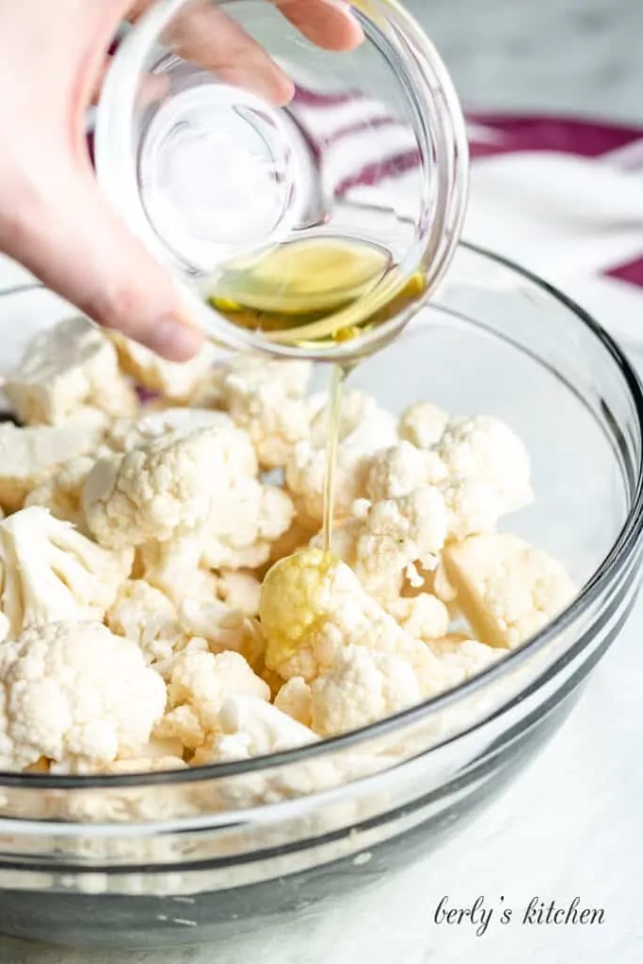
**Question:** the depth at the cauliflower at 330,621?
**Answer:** 42.4 cm

